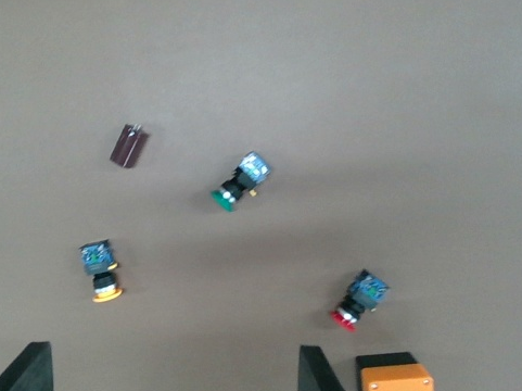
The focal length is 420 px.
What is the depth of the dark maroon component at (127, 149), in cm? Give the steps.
Actual span ~ 5.7 cm
Edges: (120, 165), (139, 125)
Span in pixels = sqrt((139 - 120)**2 + (165 - 125)**2) = 44 px
Distance = focal length * actual span / span in pixels = 420 * 5.7 / 44 = 54.4 cm
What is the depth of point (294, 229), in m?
0.561
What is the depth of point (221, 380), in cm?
60.4
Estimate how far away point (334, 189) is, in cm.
54.8
